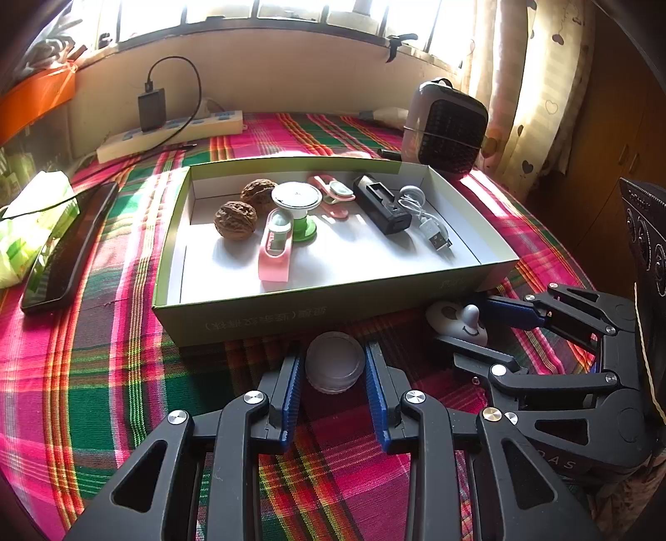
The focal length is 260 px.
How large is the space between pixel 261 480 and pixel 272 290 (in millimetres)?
105

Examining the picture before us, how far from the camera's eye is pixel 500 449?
49 mm

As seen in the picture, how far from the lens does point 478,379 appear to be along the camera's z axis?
10.4 cm

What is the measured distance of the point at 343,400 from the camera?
11.8cm

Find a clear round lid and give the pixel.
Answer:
(335,362)

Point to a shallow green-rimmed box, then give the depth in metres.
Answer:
[333,298], 0.121 metres

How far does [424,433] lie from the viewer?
6.1 cm

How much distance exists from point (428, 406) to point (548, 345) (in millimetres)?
180

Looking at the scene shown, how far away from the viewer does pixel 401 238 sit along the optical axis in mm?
208

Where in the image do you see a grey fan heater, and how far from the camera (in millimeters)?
[448, 129], 263 millimeters

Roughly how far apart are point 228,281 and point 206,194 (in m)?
0.104

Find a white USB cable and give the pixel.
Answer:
(433, 233)

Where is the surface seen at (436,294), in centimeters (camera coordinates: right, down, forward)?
(6.7, 0.8, 15.5)

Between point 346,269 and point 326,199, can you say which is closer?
point 346,269

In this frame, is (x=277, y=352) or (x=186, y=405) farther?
(x=277, y=352)

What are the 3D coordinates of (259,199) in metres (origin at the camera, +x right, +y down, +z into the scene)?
(-0.055, -0.061, 0.178)

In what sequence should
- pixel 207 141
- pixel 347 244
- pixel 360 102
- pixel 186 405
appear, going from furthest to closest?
pixel 360 102
pixel 207 141
pixel 347 244
pixel 186 405

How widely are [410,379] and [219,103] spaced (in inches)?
21.43

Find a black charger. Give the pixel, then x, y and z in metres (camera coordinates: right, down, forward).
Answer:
(381, 204), at (0.040, -0.065, 0.203)

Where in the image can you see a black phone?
(69, 250)

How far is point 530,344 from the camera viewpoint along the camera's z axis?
15.8 cm

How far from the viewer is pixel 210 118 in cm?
31.2

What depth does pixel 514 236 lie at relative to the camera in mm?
268
